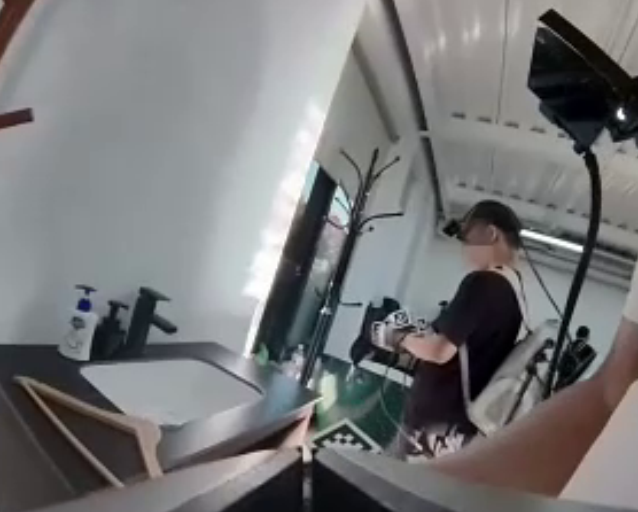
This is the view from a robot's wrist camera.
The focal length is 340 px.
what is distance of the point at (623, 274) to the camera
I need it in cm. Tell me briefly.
The camera is separated from the point at (623, 274) by 403.9 cm.
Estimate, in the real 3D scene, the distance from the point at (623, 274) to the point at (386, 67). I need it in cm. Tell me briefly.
The straight-line distance between the point at (623, 274) and the point at (386, 67) is 450.3 cm.
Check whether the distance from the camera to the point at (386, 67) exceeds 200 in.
Nope.
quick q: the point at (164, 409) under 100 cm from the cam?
Yep.
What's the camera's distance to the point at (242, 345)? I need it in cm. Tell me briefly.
The point at (242, 345) has a depth from the camera of 141.6 cm.
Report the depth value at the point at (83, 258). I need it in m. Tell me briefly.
The point at (83, 258) sits 0.725 m from the camera.
